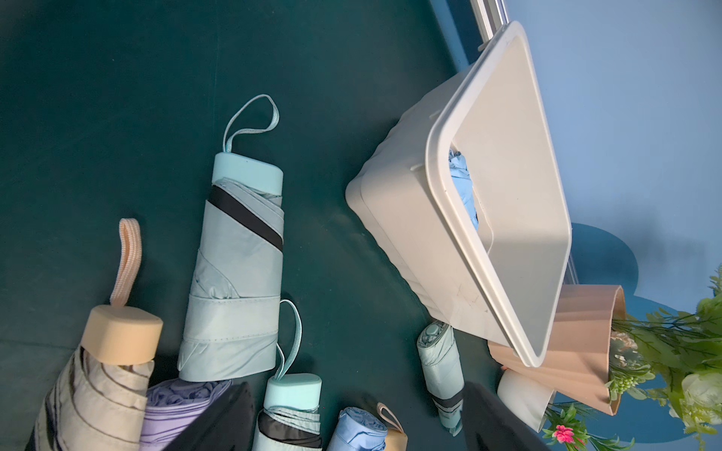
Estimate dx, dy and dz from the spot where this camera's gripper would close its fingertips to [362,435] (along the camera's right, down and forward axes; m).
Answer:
(0.005, 0.138, 0.161)

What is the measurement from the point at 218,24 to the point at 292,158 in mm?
111

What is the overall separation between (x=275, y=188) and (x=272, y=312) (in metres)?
0.095

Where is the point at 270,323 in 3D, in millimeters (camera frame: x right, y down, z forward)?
(-70, 65, 205)

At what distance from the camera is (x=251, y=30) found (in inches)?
8.69

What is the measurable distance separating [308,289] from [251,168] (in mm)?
122

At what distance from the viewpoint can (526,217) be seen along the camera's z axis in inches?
14.73

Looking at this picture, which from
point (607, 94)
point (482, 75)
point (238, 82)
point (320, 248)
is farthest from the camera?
point (607, 94)

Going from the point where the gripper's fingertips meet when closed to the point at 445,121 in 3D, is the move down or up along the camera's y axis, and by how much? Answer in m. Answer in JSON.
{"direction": "up", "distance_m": 0.123}

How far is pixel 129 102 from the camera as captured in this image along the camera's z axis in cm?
17.3

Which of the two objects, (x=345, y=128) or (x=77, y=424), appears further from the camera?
(x=345, y=128)

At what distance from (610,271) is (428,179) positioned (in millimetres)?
677

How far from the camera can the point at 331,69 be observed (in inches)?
10.65

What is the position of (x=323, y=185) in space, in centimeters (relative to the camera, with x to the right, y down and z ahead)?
(-3.5, -5.1, 26.8)

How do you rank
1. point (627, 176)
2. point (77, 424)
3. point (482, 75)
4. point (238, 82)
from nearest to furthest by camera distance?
point (77, 424) < point (482, 75) < point (238, 82) < point (627, 176)

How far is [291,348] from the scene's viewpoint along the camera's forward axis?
0.249 metres

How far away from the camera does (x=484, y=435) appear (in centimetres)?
7.4

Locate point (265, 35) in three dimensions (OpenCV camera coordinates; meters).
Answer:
(-0.083, -0.171, 0.228)

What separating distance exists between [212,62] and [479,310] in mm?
307

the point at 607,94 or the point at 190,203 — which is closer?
the point at 190,203

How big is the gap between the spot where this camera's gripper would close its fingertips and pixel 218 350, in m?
0.133

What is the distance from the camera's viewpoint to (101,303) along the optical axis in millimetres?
167

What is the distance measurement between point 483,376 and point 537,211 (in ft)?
1.029

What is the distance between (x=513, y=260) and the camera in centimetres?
36.6

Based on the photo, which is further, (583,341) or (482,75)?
(583,341)

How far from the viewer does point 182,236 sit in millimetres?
193

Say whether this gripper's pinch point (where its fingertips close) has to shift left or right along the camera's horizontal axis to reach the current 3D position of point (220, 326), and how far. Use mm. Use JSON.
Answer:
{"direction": "left", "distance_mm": 97}
